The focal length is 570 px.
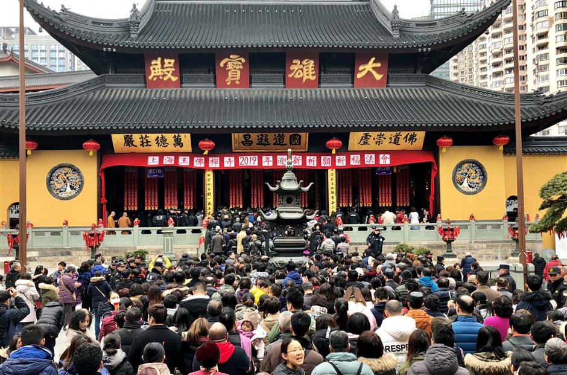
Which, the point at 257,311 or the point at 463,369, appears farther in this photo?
the point at 257,311

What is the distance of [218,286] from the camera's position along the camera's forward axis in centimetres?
971

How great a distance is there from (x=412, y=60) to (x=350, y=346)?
22.1 meters

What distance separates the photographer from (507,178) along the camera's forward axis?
25078 millimetres

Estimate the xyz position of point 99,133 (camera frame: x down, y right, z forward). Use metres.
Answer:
(-2.11, -7.25, 22.48)

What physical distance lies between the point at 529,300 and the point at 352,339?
292 cm

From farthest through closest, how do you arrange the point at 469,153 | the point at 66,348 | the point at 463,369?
the point at 469,153
the point at 66,348
the point at 463,369

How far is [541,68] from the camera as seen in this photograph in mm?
59125

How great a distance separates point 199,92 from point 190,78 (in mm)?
858

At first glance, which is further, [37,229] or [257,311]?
[37,229]

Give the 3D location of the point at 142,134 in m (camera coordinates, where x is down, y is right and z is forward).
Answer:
(-2.16, -5.76, 23.28)

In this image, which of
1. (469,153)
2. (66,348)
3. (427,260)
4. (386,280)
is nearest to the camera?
(66,348)

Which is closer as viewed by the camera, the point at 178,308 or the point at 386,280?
the point at 178,308

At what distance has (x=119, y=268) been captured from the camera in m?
11.8

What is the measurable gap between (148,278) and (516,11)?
38.1ft

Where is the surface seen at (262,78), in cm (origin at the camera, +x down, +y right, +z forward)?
(-495, -94, 2591)

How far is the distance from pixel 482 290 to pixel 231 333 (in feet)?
13.3

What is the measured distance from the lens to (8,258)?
62.8ft

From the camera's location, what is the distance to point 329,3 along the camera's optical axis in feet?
94.9

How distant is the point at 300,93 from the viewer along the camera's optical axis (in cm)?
2541

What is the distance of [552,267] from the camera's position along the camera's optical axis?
36.4ft

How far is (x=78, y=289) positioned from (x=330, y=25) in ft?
65.3

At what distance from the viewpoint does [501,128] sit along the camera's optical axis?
75.2 feet
